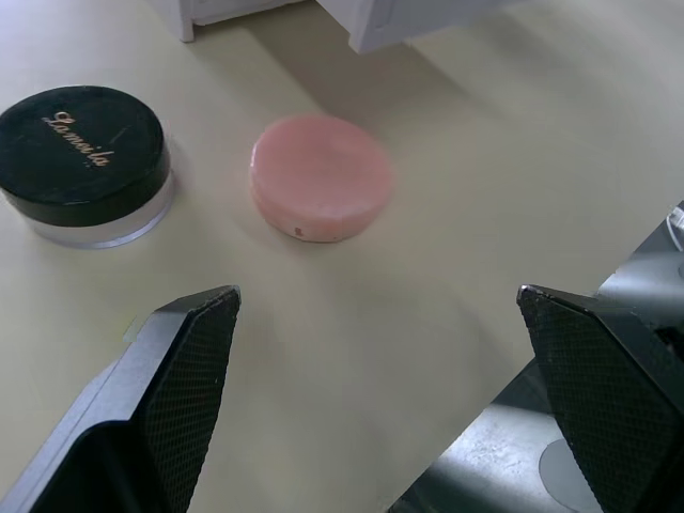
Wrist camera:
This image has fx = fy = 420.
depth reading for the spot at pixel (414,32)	14.1cm
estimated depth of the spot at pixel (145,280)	14.1cm
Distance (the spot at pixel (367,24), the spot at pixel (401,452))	12.8cm
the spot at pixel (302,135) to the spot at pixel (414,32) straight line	5.6cm
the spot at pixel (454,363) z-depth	14.4cm
